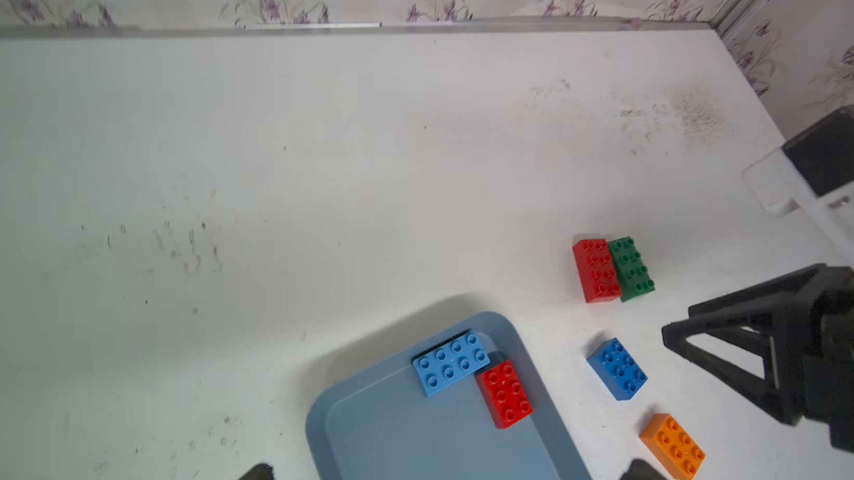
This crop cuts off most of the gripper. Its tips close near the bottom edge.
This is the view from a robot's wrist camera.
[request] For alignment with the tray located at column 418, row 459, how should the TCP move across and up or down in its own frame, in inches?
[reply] 1.1 in left and 6.9 in down
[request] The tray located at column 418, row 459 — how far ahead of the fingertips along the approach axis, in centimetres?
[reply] 14.1 cm
